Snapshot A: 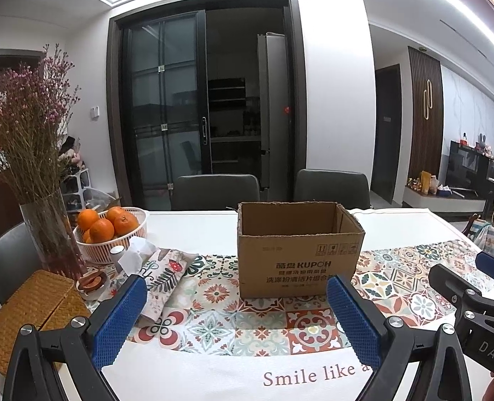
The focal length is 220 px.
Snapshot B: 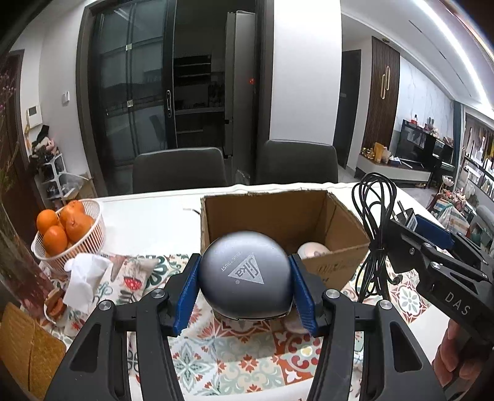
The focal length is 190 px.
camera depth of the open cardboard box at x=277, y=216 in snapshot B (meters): 0.347
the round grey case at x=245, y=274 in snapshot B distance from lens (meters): 0.092
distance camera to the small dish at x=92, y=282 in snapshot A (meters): 0.384
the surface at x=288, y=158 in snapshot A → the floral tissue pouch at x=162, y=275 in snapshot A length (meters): 1.559
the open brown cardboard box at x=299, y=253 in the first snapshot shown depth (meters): 0.358
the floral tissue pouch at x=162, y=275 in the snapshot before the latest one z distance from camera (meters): 0.397
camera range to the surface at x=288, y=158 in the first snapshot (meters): 1.783
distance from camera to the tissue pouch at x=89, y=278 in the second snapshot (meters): 0.208
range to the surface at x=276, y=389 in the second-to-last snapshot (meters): 0.222
